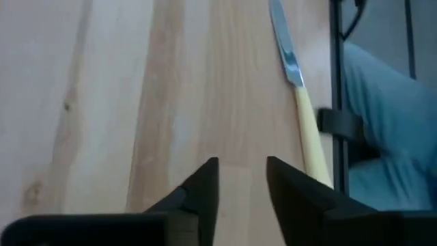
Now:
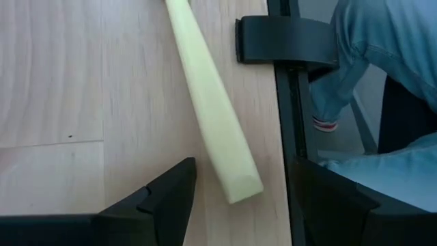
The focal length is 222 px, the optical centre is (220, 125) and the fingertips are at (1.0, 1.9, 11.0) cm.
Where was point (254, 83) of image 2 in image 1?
[324, 142]
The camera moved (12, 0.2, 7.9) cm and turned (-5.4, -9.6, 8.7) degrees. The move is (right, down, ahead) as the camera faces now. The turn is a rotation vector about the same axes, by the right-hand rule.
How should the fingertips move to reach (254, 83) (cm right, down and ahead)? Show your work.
Same point in image 1: (324, 142)
Lens distortion: small
Corrected for the turn = (324, 142) rotated by (5.4, 9.6, -8.7) degrees = (374, 101)
Parallax in x = 374 − 254 = 120 px
Pixels from centre = 374 − 220 = 154 px
Depth = (focal length × move right − pixels from centre × move ahead) / parallax = (222 × 12 − 154 × 7.9) / 120 = (2664 − 1216.6) / 120 = 1447.4 / 120 = 12.1 cm
Right of the camera = (x − centre x) × depth / focal length = (254 − 220) × 12.1 / 222 = 1.9 cm
Down from the camera = (y − centre y) × depth / focal length = (83 − 125) × 12.1 / 222 = -2.3 cm
From the fingertips = (right, down, depth) − fingertips = (1.9, -2.3, 12.1) − (1.0, 1.9, 11.0) = (0.9, -4.2, 1.1) cm
Between the fingers? no
